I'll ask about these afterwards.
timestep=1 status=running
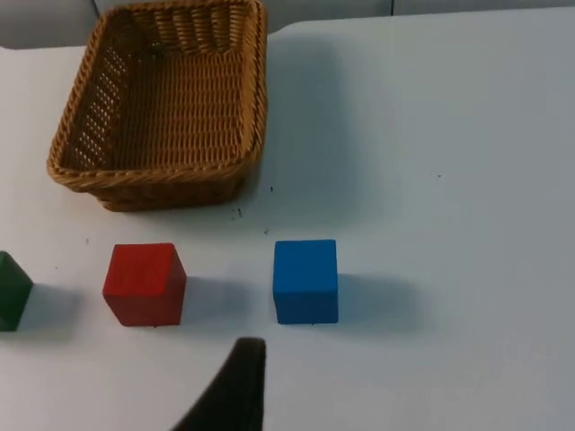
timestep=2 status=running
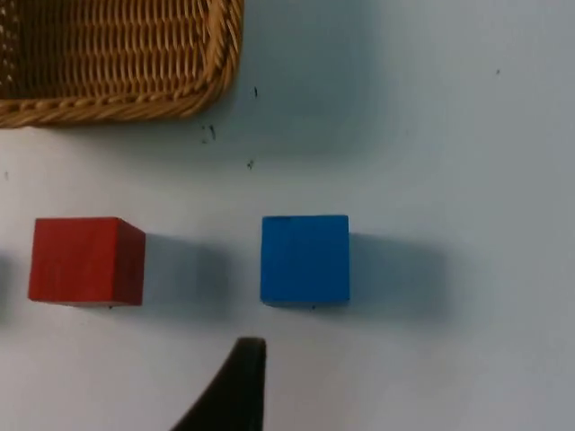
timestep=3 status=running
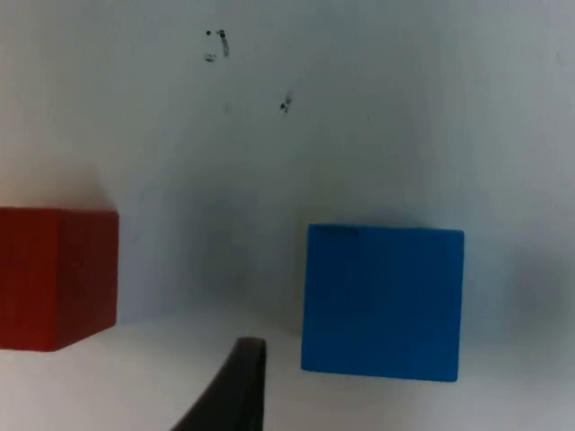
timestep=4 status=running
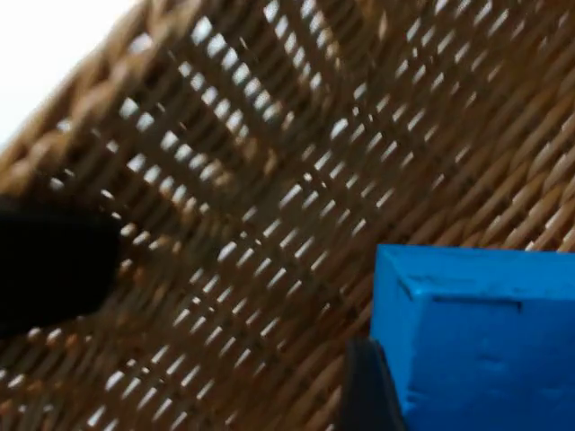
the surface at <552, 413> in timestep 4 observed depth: 9 centimetres
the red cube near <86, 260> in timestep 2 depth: 31 centimetres
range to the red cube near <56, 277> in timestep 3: 19 centimetres
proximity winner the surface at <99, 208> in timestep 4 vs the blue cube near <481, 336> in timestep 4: The blue cube near <481, 336> in timestep 4
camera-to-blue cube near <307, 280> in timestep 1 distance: 42 centimetres
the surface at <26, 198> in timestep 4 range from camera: 11 centimetres
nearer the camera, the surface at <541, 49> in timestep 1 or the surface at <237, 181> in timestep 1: The surface at <237, 181> in timestep 1
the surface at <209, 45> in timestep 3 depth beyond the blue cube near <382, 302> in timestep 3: 6 centimetres
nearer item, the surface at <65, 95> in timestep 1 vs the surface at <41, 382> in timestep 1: The surface at <41, 382> in timestep 1
